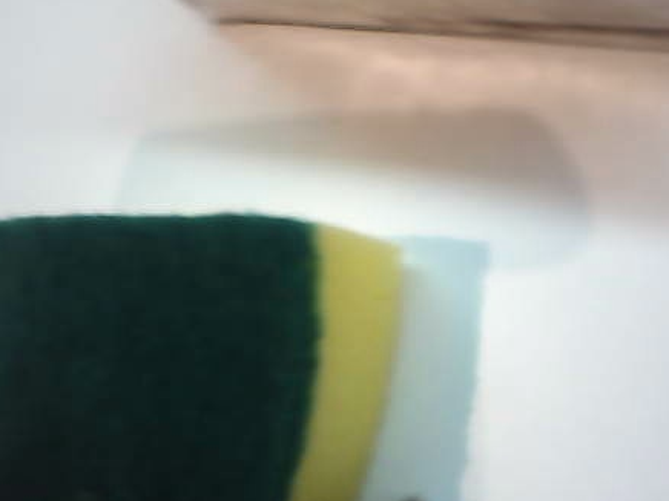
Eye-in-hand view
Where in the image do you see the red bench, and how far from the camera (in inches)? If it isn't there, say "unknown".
unknown
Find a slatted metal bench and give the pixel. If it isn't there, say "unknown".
unknown
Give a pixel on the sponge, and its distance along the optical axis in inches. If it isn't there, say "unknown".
[157, 408], 3.8 inches
